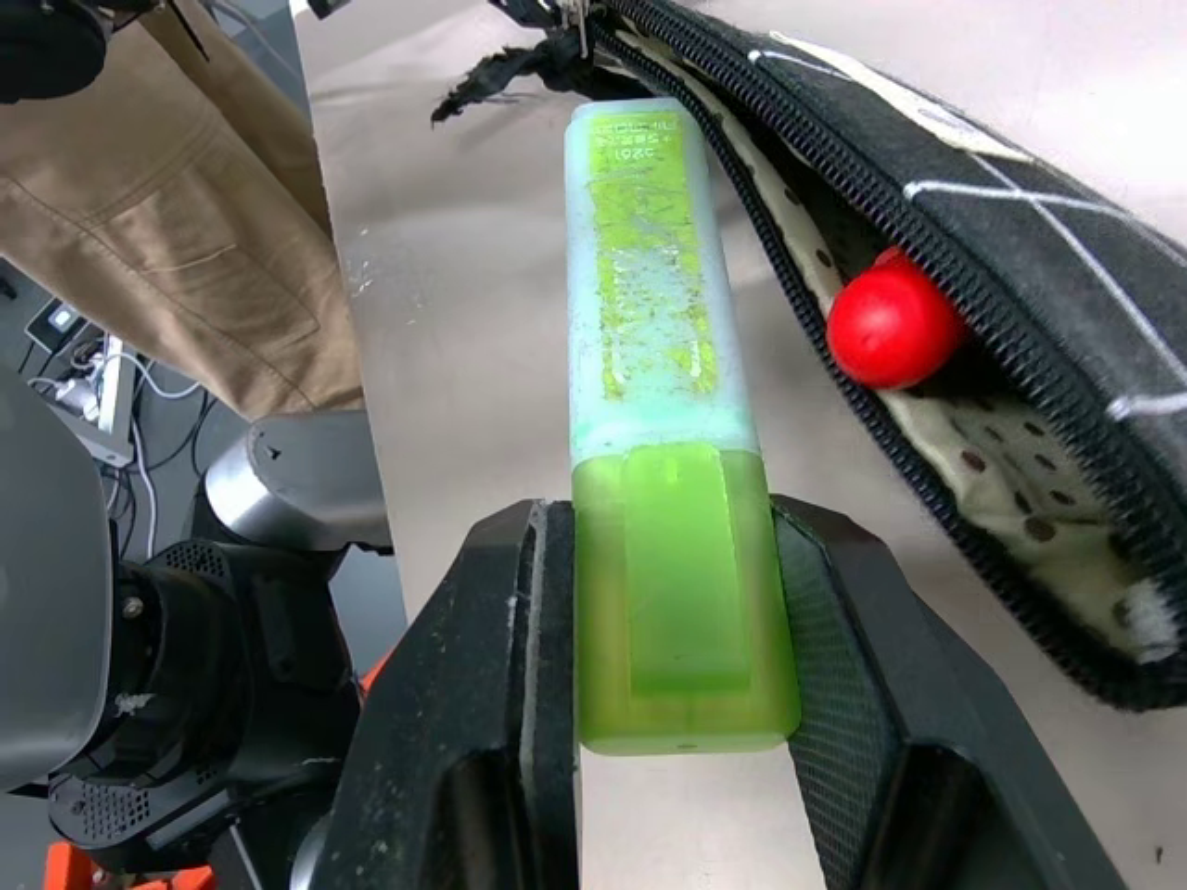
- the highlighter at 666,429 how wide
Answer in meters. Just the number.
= 0.024
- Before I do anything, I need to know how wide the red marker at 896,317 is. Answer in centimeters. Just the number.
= 1.9
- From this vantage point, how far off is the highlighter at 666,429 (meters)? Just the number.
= 0.095
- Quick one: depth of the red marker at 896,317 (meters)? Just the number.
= 0.104
